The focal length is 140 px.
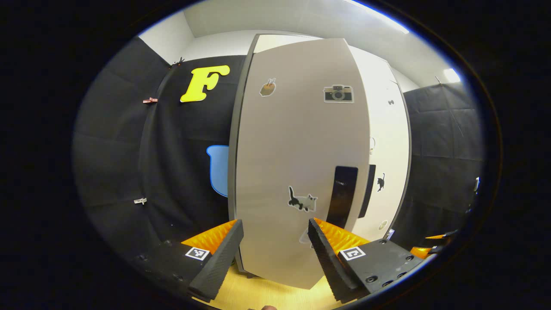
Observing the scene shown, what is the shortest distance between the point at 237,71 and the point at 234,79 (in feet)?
0.24

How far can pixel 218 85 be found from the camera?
0.66 m

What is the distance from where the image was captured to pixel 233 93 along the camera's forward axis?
65.7 centimetres

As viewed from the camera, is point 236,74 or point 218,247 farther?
point 236,74

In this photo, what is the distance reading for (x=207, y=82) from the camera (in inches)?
25.23

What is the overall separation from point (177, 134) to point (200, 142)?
17.4 cm

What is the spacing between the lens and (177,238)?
57.4 cm

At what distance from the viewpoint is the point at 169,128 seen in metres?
0.61

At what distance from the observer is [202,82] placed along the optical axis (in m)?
0.64

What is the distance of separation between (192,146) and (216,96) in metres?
0.34

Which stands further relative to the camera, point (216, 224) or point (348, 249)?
point (216, 224)

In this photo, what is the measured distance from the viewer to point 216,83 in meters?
0.65

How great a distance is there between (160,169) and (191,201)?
0.940 feet

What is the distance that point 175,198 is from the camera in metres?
0.60

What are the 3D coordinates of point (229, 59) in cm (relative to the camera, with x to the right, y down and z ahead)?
(-31.2, -75.0, 65.9)

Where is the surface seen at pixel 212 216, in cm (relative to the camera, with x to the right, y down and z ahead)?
(-33.5, 35.2, 61.4)

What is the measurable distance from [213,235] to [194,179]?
25.40 inches

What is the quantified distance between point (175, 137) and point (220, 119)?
11.63 inches

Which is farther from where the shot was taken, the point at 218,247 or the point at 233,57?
the point at 233,57

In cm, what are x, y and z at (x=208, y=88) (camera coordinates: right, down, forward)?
(-40.0, -46.7, 64.1)

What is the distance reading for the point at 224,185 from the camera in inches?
23.78
